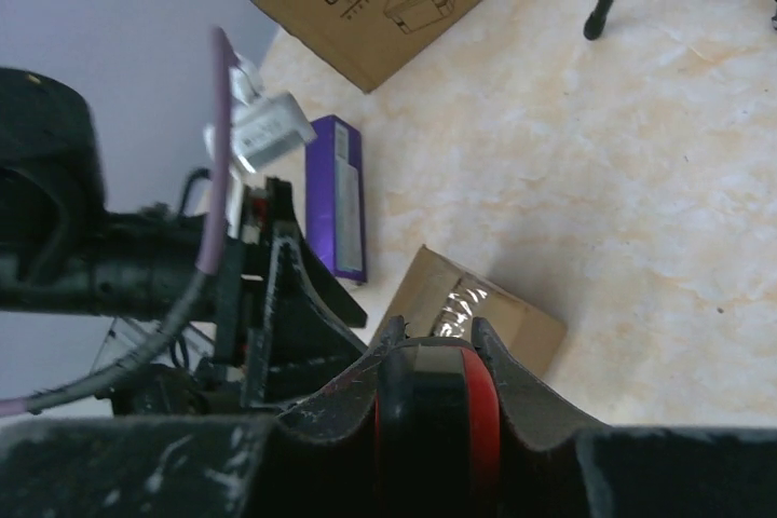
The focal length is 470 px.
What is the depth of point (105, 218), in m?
0.22
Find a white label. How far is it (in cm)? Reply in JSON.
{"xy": [350, 263], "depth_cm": 47.8}
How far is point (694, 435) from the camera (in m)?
0.03
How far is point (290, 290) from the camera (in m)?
0.24
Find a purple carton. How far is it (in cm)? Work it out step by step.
Position in the image: (334, 178)
Edges: (305, 201), (362, 199)
Span in pixels = √((362 − 305)² + (201 − 199)²) = 57 px
Physical span ≈ 6.0 cm
Depth = focal length × physical span ÷ span in pixels = 470 × 6.0 ÷ 57 = 49.5 cm
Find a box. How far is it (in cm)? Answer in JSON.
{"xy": [366, 35], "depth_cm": 48.4}
